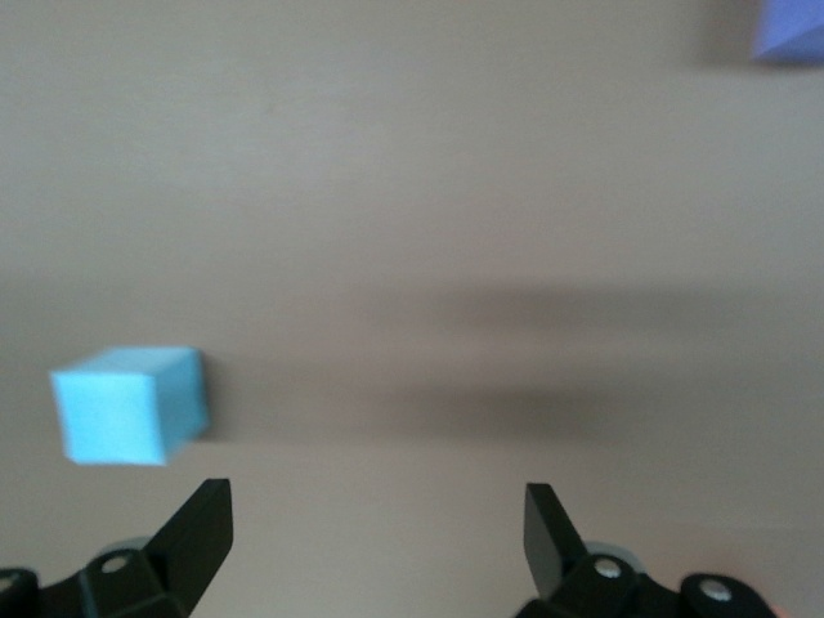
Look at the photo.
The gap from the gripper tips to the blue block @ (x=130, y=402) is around 8.7 inches.
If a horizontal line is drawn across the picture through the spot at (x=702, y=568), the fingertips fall above it.
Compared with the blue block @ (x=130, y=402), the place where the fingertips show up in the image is lower.
